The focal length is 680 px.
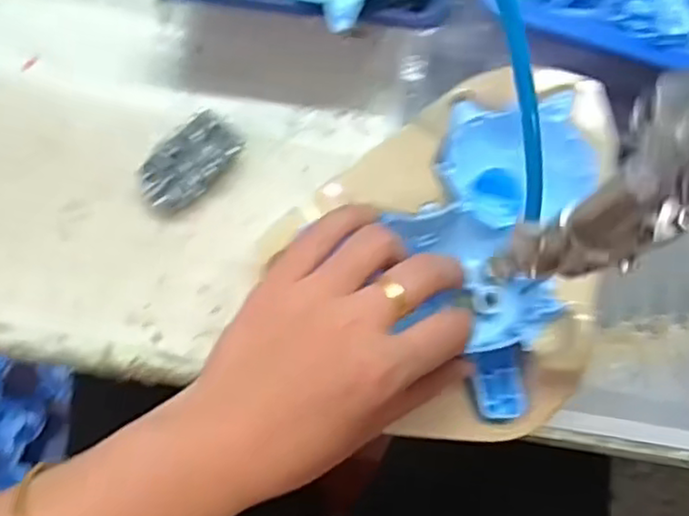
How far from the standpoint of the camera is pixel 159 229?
0.356 meters

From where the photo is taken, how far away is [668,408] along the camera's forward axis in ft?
1.205

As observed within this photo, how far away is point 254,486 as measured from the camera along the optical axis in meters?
0.267

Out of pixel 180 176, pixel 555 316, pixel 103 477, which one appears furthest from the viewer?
pixel 180 176

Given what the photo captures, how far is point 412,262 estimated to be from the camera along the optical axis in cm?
28.2

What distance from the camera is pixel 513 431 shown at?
320mm

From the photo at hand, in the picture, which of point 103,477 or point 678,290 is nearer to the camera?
point 103,477

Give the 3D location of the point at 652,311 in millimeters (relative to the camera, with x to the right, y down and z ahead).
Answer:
(169, 29, 371)

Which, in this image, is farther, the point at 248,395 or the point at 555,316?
the point at 555,316

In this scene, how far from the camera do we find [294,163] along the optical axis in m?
0.369

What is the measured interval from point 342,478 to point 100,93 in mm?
350

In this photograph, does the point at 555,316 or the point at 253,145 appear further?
the point at 253,145

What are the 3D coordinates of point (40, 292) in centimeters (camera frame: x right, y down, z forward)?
(-15.6, 1.7, 34.7)

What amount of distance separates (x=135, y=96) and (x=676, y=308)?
31.7 cm

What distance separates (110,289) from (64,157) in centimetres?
7.6

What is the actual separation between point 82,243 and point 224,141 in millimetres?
91

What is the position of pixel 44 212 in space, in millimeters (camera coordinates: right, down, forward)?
(-157, -24, 354)

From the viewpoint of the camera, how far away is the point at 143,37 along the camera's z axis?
0.367m

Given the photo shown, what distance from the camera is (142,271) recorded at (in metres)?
0.354

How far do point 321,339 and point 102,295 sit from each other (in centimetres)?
14.6

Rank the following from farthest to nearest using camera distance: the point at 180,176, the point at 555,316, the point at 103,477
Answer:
the point at 180,176 > the point at 555,316 > the point at 103,477

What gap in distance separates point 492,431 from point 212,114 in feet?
0.697

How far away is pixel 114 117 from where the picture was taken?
0.363 meters
